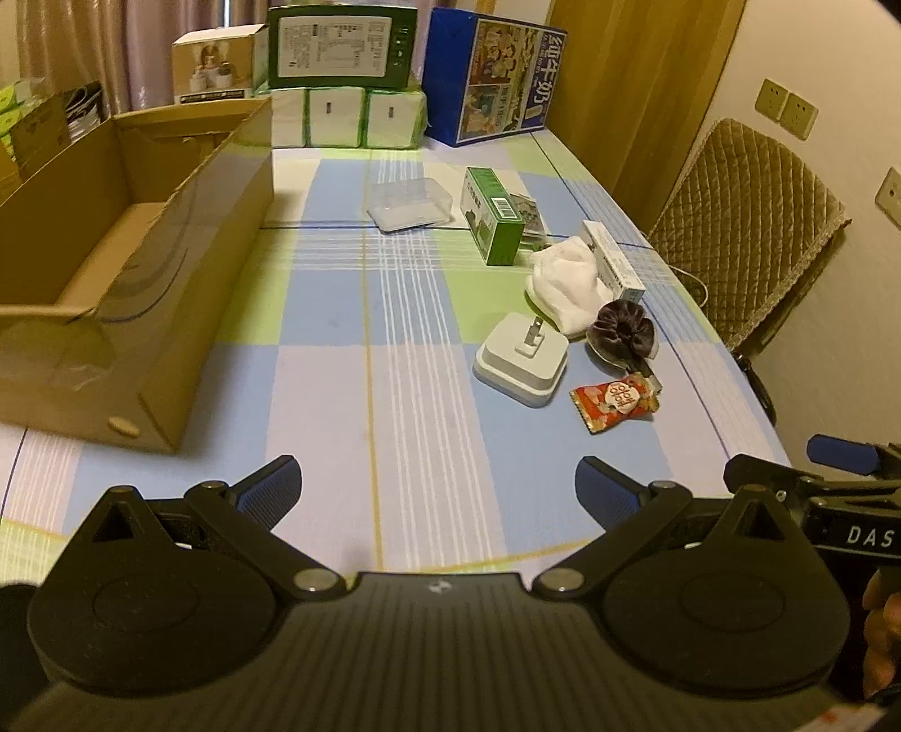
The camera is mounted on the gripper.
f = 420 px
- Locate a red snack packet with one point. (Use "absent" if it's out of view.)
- (615,401)
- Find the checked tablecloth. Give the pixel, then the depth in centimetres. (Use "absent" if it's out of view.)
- (395,394), 30.1 centimeters
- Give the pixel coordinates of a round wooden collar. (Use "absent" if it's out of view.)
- absent
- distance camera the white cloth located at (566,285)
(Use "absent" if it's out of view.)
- 36.3 centimeters.
